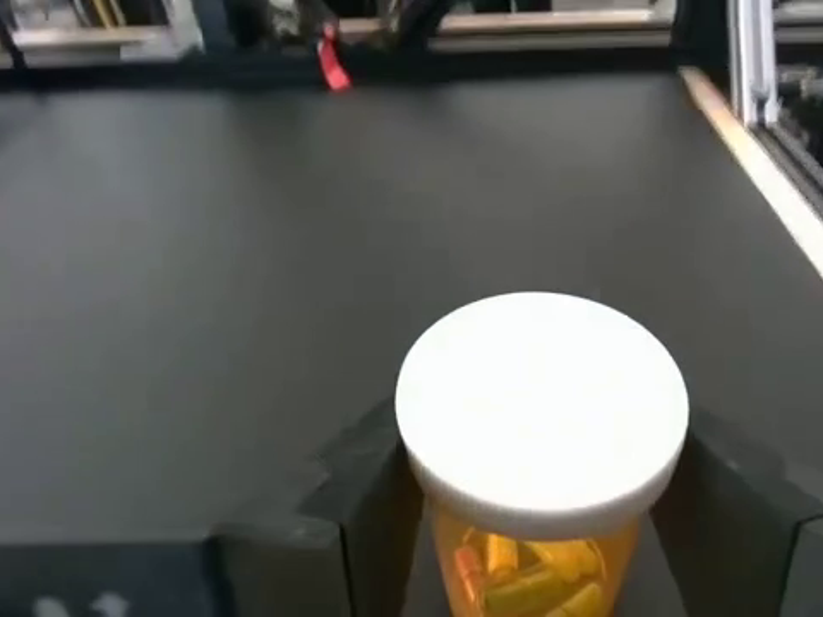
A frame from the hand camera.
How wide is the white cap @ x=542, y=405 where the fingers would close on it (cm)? 4.2
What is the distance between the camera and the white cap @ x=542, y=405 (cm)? 8.3
